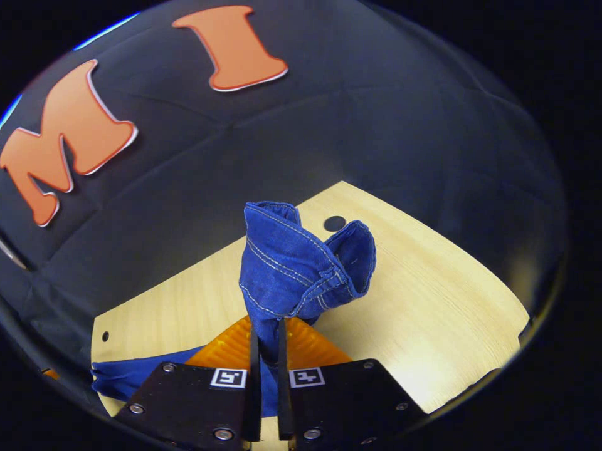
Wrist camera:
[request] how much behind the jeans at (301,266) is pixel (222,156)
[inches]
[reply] 10.0 inches.
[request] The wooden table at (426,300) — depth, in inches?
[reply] 10.3 inches.
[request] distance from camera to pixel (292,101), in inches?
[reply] 13.5 inches.
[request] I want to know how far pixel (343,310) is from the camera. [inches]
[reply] 11.9 inches.
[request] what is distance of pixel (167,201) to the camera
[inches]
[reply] 13.7 inches.
